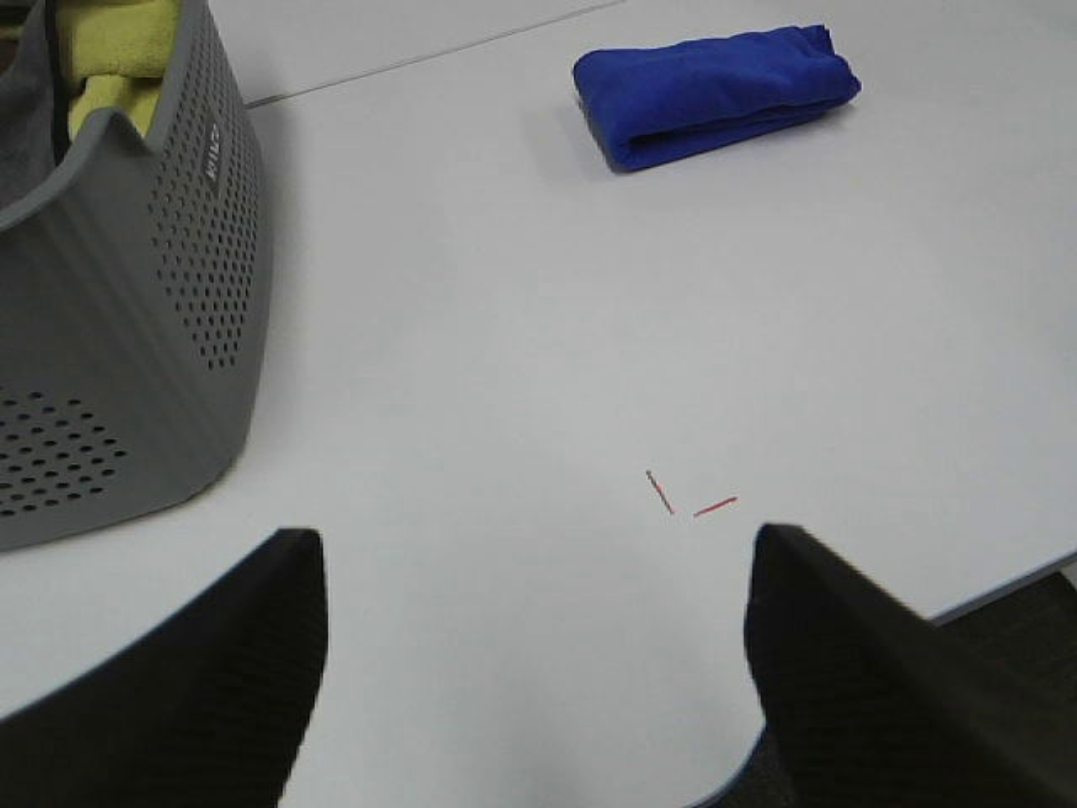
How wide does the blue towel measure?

approx. 73 millimetres

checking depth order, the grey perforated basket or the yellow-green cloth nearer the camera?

the grey perforated basket

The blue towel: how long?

approx. 171 millimetres

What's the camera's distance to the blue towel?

approx. 558 millimetres

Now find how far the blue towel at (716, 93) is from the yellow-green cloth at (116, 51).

approx. 364 millimetres

